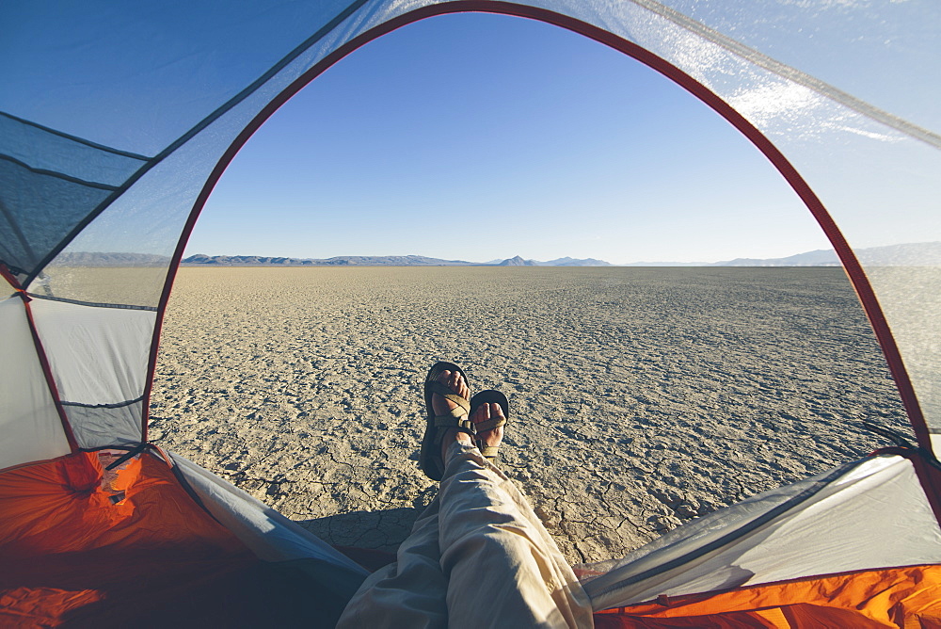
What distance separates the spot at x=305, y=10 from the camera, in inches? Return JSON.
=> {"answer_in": 28.6}
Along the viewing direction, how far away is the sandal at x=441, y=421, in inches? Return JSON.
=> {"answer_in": 42.1}
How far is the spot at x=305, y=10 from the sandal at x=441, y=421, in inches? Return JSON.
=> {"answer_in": 31.2}
